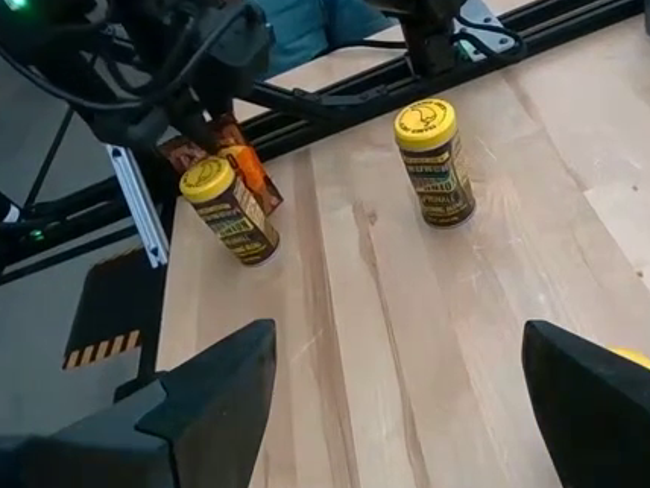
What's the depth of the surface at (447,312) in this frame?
The depth of the surface at (447,312) is 388 mm.

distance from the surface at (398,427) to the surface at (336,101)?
Measured point to point, the surface at (398,427) and the surface at (336,101) are 373 mm apart.

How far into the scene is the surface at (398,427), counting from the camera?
Relative to the camera, the surface at (398,427) sits at a depth of 347 mm.

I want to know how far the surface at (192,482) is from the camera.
The range from the camera to the surface at (192,482) is 65 mm.

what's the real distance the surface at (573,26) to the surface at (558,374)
The vector from the surface at (573,26) to the surface at (558,374) has a length of 560 mm.

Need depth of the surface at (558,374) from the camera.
The surface at (558,374) lies at roughly 87 mm from the camera.

